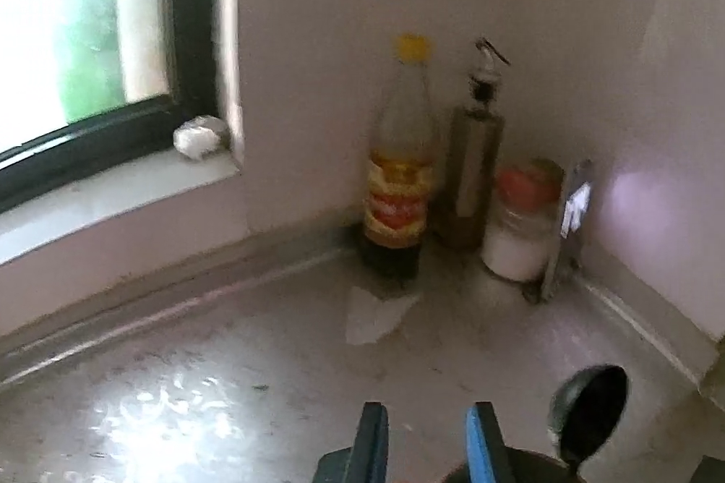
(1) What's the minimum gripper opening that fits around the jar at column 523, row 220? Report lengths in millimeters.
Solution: 73 mm
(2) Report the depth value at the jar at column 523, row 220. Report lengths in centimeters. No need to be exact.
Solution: 45 cm
